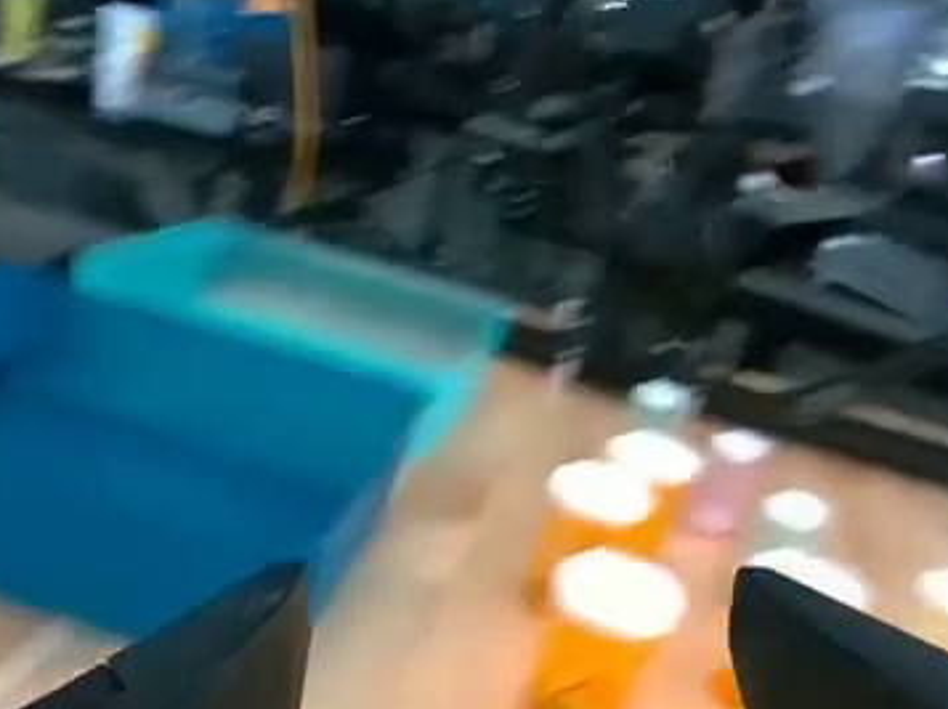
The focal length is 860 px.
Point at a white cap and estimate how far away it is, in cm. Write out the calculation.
Position in the image: (622, 596)
Endpoints: (552, 576), (681, 615)
Size in the image = sqrt((681 - 552)^2 + (615 - 576)^2) = 135 px
Physical size: about 5.1 cm
Distance = focal length * physical size / size in the image = 860 * 5.1 / 135 = 32.5 cm
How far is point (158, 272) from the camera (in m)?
0.613
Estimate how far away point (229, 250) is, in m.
0.694
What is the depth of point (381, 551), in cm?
43.6
